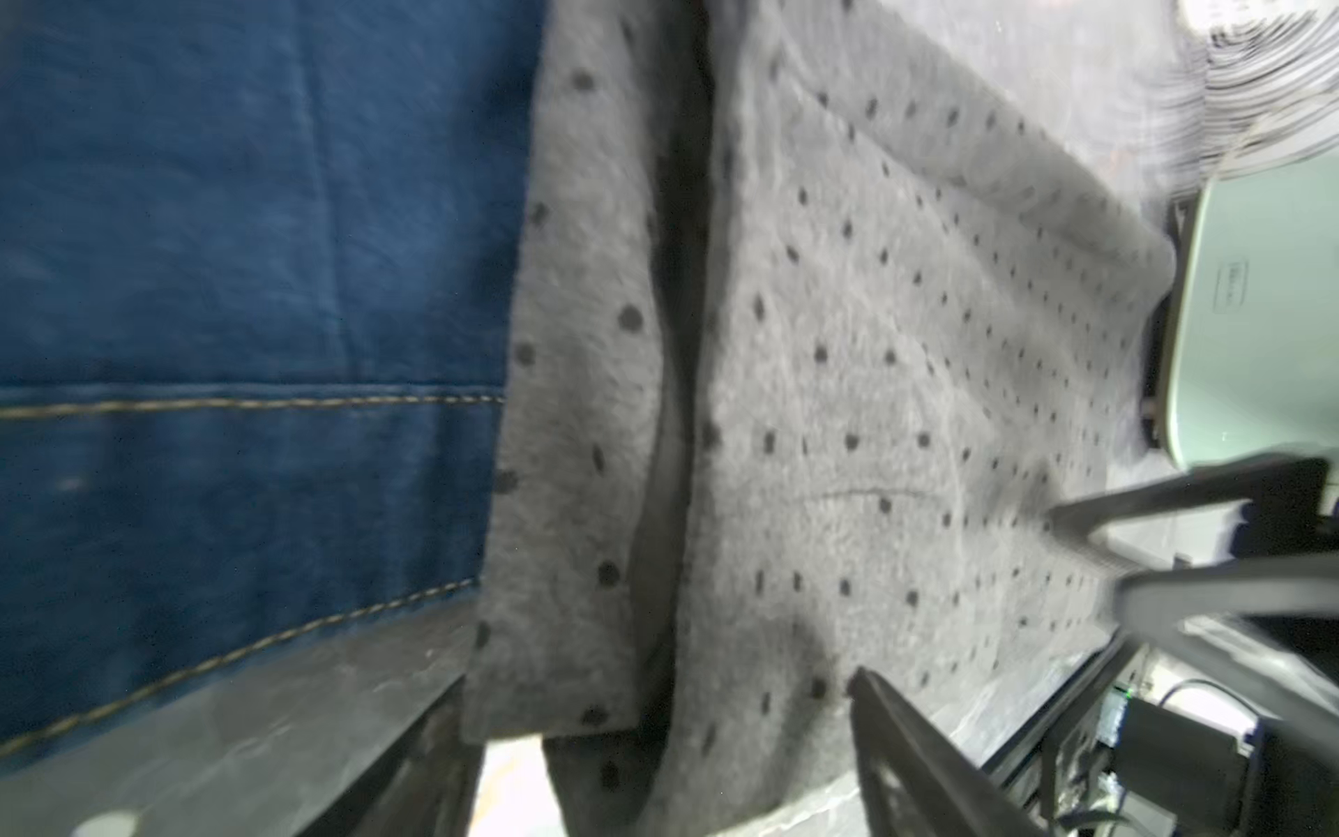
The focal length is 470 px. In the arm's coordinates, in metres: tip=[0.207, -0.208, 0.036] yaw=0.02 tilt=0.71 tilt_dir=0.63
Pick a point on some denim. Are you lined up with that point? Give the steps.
Denim: pixel (262, 164)
Where the gripper would land if lowered vertically: (665, 684)
Offset right in the picture ~ -0.060 m
Offset up in the picture ~ 0.089 m
Picture right, in the arm's axes = (cos(yaw), sin(yaw)) = (cos(0.02), sin(0.02)) = (1.000, 0.020)
Picture up, in the arm's axes = (-sin(yaw), cos(yaw)) = (-0.020, 1.000)
Move = offset right * picture right + offset up * picture up = -0.060 * (1.000, 0.020) + 0.089 * (-0.020, 1.000) = (-0.062, 0.088) m
New position = tip + move = (0.207, -0.208) + (-0.062, 0.088) = (0.145, -0.120) m
Distance to move = sqrt((-0.062)**2 + 0.088**2) = 0.108 m
Lined up (within 0.02 m)? 0.108 >= 0.02, so no
